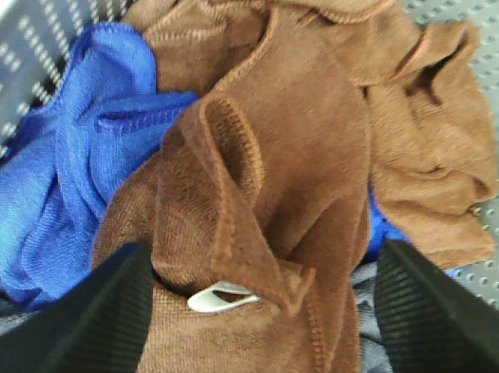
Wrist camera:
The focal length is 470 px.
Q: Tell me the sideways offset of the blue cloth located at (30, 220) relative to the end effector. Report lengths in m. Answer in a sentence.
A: The lateral move that lines the hand up with the blue cloth located at (30, 220) is 0.094 metres to the left.
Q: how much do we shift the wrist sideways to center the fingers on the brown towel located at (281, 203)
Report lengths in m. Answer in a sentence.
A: The side offset from the fingertips to the brown towel located at (281, 203) works out to 0.010 metres to the right.
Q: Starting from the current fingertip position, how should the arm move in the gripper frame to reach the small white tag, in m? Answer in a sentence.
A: Relative to the jaws and in their own frame, the small white tag is 0.019 metres to the left, 0.032 metres down and 0.031 metres forward.
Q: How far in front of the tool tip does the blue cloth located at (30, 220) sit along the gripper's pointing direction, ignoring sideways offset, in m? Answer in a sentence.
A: The fingertips would come level with the blue cloth located at (30, 220) after a forward move of 0.072 metres.
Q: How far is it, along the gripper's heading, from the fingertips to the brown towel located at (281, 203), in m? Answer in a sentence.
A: Looking down the gripper's axis, the fingertips are behind the brown towel located at (281, 203) by 0.088 metres.
